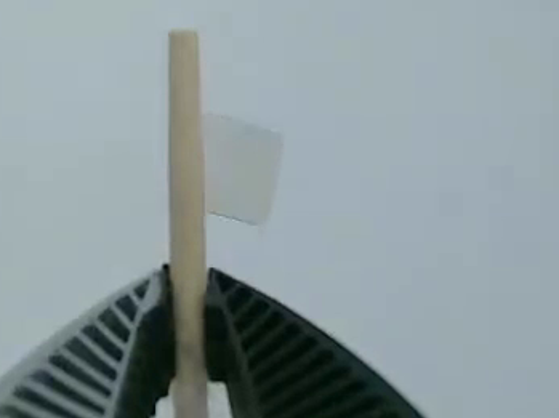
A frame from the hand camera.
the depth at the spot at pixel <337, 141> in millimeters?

Roughly 447 millimeters from the viewpoint.

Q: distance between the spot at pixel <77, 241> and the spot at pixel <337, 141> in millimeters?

Straight line: 166 millimeters.

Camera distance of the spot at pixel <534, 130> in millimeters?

Looks like 480 millimeters.

